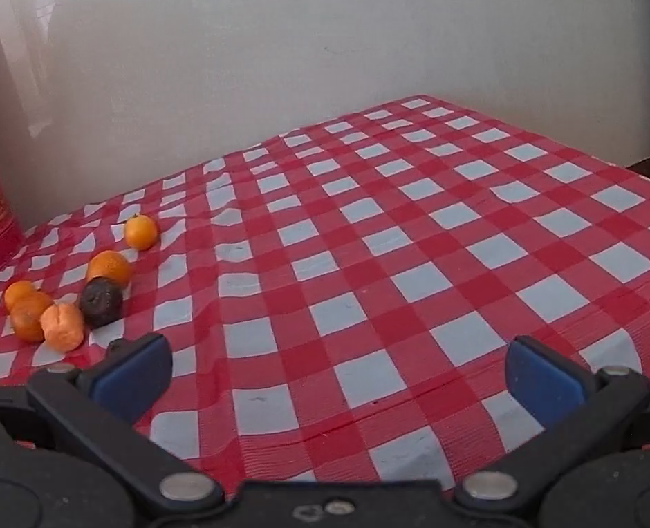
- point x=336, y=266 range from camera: 0.36m
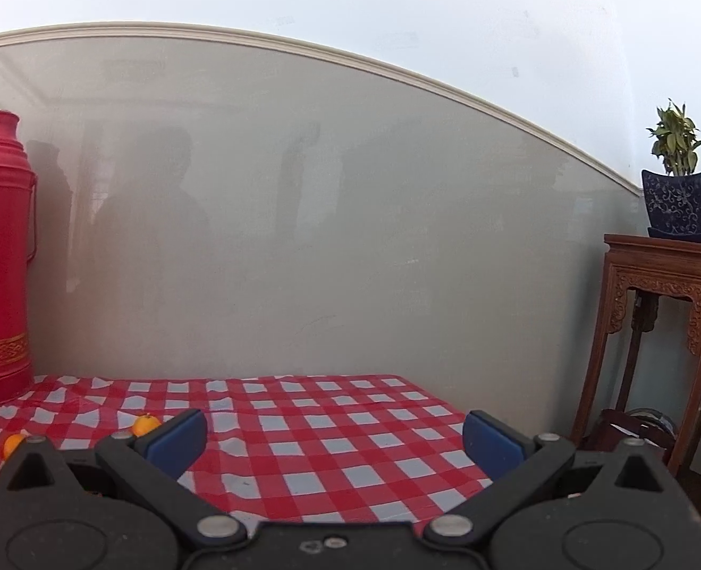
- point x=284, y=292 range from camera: 0.60m
